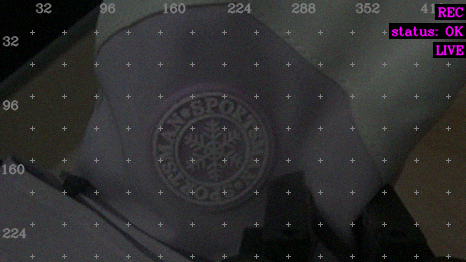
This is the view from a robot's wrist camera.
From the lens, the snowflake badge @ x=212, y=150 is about 0.090 metres away.
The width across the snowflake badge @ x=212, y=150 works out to 0.027 metres.
